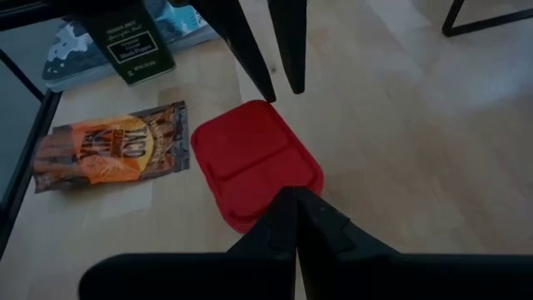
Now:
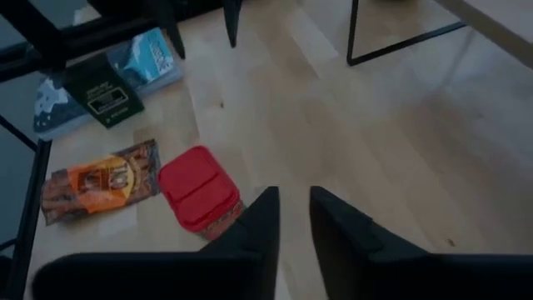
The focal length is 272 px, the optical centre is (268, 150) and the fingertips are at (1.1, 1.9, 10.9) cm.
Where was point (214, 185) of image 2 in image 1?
[284, 160]
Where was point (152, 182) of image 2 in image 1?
[176, 154]
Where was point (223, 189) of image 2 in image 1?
[300, 168]
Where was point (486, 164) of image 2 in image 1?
out of view
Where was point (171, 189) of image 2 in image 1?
[212, 160]
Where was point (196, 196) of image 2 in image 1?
[252, 174]
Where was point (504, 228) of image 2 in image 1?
out of view
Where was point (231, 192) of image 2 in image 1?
[313, 173]
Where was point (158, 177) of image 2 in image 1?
[193, 141]
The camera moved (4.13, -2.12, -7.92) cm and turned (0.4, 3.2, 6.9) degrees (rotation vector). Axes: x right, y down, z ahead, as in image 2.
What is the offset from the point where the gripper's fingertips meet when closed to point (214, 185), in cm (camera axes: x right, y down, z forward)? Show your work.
In image 1: (284, 160)
Lens distortion: small
Without the rotation = (284, 160) rotated by (-0.4, -3.2, -6.9) degrees = (270, 161)
Disparity in x = 270 − 214 = 56 px
Pixels from centre = 270 − 268 = 2 px
Depth = (focal length × move right − pixels from centre × move ahead) / disparity = (272 × 4.13 − 2 × (-7.92)) / 56 = (1123.36 − (-15.84)) / 56 = 1139.2 / 56 = 20.3 cm
Right of the camera = (x − centre x) × depth / focal length = (214 − 268) × 20.3 / 272 = -4.0 cm
Down from the camera = (y − centre y) × depth / focal length = (185 − 150) × 20.3 / 272 = 2.6 cm
From the fingertips = (right, down, depth) − fingertips = (-4.0, 2.6, 20.3) − (1.1, 1.9, 10.9) = (-5.1, 0.7, 9.4) cm
Would the fingertips close on that exact spot? no
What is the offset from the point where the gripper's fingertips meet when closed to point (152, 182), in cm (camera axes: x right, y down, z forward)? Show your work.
In image 1: (176, 154)
Lens distortion: small
Without the rotation = (176, 154) rotated by (-0.4, -3.2, -6.9) degrees = (160, 168)
Disparity in y = 168 − 182 = -14 px
Pixels from centre = 168 − 150 = 18 px
Depth = (focal length × move down − pixels from centre × move ahead) / disparity = (272 × (-2.12) − 18 × (-7.92)) / (-14) = (-576.64 − (-142.56)) / (-14) = -434.08 / (-14) = 31.0 cm
Right of the camera = (x − centre x) × depth / focal length = (152 − 268) × 31.0 / 272 = -13.2 cm
Down from the camera = (y − centre y) × depth / focal length = (182 − 150) × 31.0 / 272 = 3.6 cm
From the fingertips = (right, down, depth) − fingertips = (-13.2, 3.6, 31.0) − (1.1, 1.9, 10.9) = (-14.3, 1.7, 20.1) cm
Would the fingertips close on that exact spot? no
